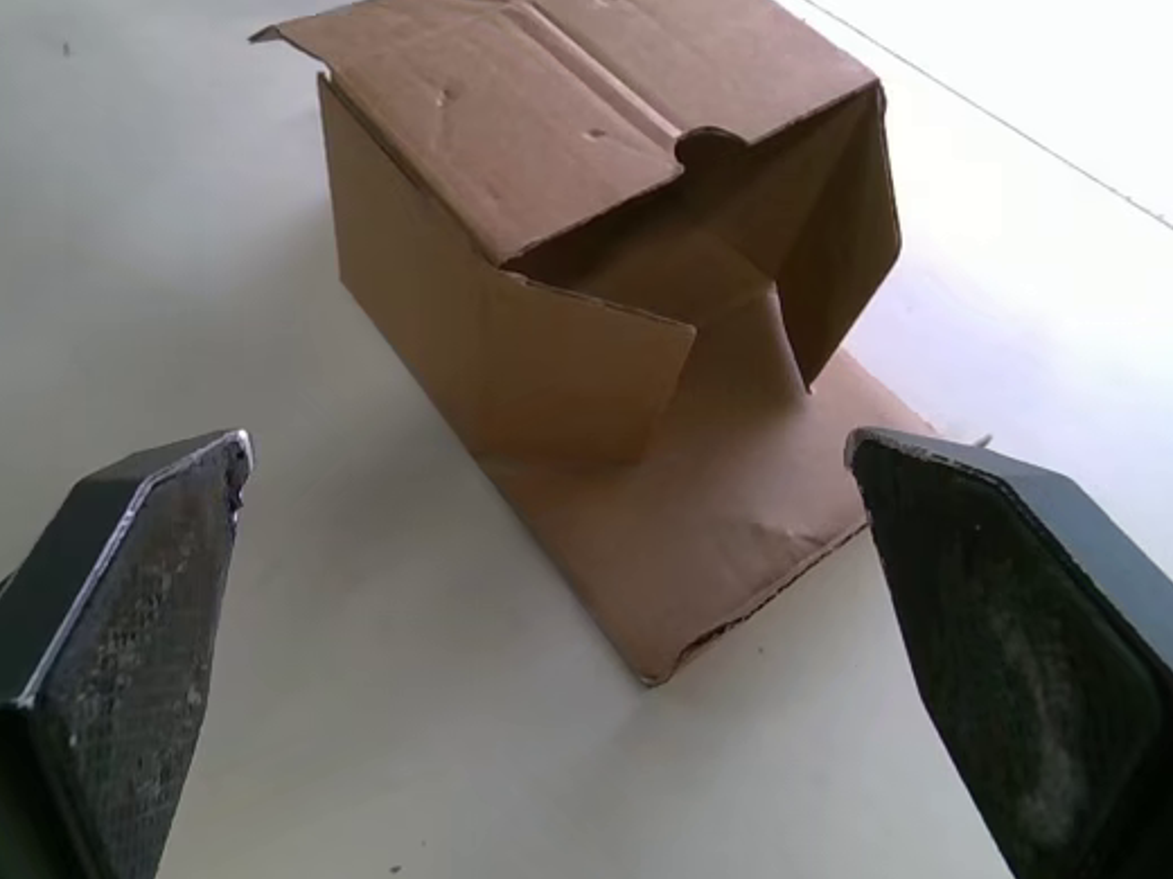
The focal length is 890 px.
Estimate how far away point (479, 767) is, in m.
0.165
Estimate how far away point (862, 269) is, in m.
0.195
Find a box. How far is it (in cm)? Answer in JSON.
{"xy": [614, 185], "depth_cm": 16.5}
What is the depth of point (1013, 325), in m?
0.226
